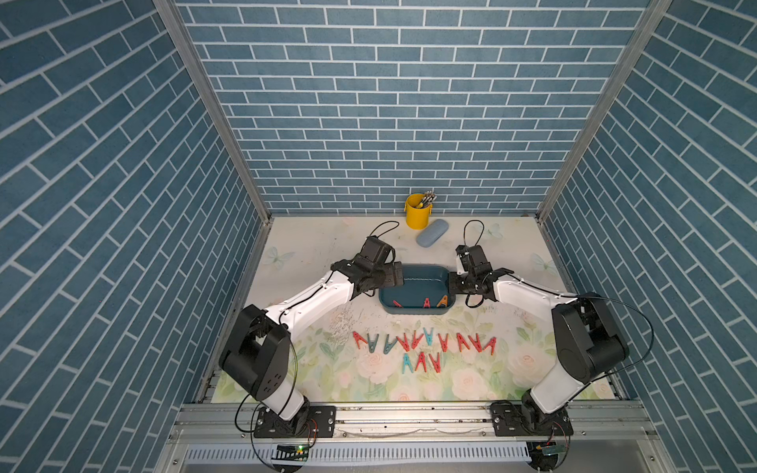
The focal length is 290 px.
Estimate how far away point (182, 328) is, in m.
0.775
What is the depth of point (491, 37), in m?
0.768
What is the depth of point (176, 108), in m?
0.758
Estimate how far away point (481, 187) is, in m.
1.160
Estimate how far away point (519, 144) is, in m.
1.015
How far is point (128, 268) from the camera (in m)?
0.614
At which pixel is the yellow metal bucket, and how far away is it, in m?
(417, 215), 1.142 m
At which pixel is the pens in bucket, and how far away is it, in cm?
(429, 197), 105.9 cm
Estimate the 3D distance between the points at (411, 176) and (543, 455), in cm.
92.8
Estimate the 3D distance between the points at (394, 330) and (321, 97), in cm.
75.7
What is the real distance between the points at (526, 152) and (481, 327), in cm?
63.8
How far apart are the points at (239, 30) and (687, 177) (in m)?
1.142
